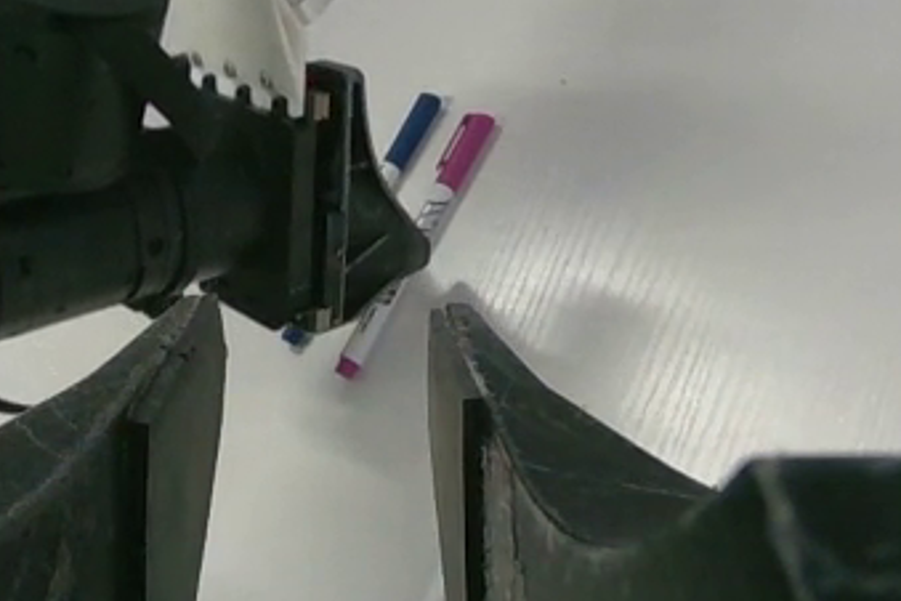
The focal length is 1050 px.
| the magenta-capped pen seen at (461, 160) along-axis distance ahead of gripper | 24.5 centimeters |
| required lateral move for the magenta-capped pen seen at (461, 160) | Right |
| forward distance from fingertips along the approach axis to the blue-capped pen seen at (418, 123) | 27.5 centimeters |
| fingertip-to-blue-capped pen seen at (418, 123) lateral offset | Right: 2.8 centimeters |
